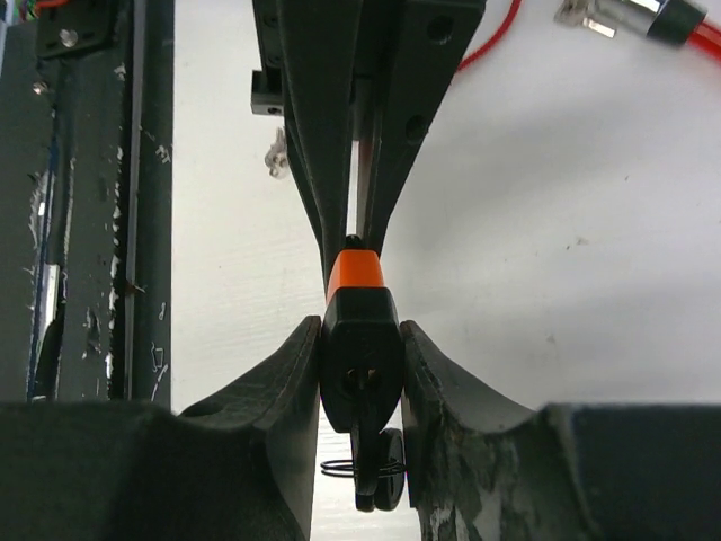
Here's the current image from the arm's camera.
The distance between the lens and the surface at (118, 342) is 30 centimeters.
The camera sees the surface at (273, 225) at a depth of 30 centimeters.
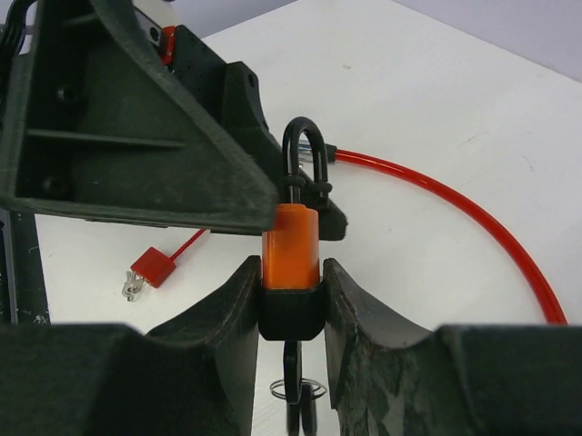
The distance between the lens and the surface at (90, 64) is 12 centimeters.
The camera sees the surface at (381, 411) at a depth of 6 centimeters.
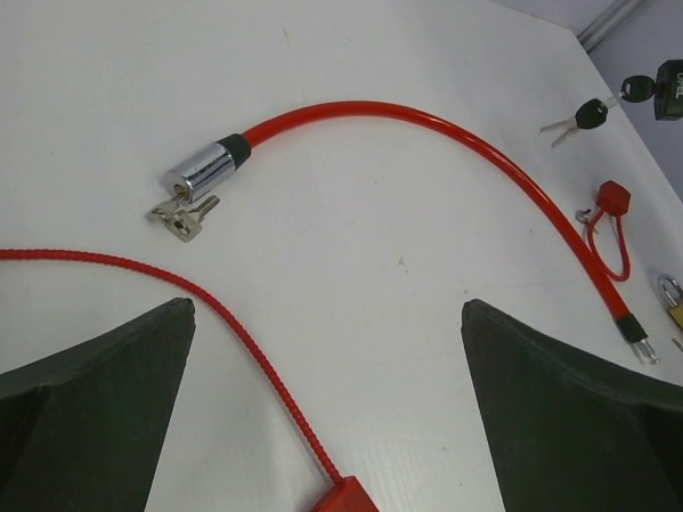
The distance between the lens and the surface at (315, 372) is 27 centimeters.
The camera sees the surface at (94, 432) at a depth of 9 centimeters.
